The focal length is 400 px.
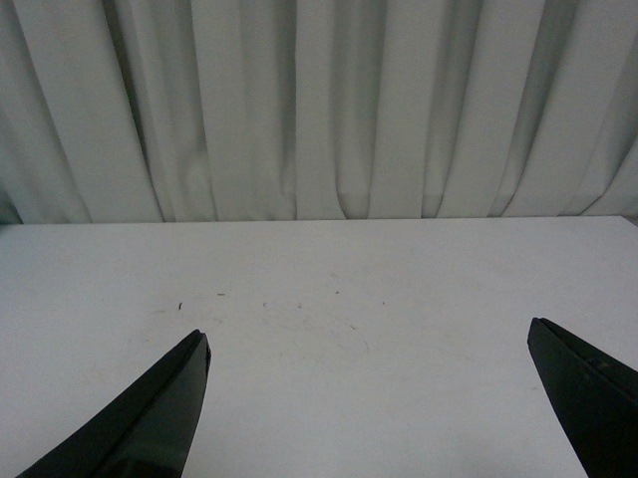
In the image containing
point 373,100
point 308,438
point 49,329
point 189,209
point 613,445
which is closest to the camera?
point 613,445

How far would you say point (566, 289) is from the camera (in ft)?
1.82

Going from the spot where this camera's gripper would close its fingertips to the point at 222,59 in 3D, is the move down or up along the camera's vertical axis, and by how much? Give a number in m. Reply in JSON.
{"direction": "up", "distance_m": 0.269}

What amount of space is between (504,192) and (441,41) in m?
0.27

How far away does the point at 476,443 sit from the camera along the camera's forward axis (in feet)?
1.17

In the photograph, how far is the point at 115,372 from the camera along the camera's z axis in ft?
1.42

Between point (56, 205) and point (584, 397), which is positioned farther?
point (56, 205)

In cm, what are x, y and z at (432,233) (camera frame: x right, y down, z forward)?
(20.0, -1.8, 70.3)

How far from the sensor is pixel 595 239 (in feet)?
2.24

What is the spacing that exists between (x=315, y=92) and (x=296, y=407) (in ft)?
1.34

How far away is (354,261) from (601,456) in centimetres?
54.7

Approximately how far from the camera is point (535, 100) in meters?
0.58

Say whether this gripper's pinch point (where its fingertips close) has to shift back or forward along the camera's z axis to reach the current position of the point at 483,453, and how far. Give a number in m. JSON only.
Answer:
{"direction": "forward", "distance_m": 0.246}

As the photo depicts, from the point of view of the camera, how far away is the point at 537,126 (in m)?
0.60

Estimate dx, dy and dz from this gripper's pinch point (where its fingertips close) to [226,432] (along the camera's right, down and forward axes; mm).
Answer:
(-94, 154, 268)

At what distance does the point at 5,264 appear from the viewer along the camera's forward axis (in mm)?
634

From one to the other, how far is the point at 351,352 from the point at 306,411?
9.2 centimetres

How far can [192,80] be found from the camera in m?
0.56

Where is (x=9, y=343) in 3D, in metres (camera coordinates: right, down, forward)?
(-0.371, 0.119, 0.471)

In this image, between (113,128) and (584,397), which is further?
(113,128)

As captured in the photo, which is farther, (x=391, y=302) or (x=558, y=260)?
(x=558, y=260)

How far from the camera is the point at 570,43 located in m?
0.53

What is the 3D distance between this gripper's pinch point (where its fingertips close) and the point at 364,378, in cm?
34.5

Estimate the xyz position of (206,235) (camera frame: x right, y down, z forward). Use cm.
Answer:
(-20.1, -1.5, 71.0)

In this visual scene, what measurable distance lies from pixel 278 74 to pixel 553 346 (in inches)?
21.37

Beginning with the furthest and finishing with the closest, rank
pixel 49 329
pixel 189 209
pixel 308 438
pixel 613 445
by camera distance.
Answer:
pixel 189 209, pixel 49 329, pixel 308 438, pixel 613 445

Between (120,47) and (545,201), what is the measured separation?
68.9cm
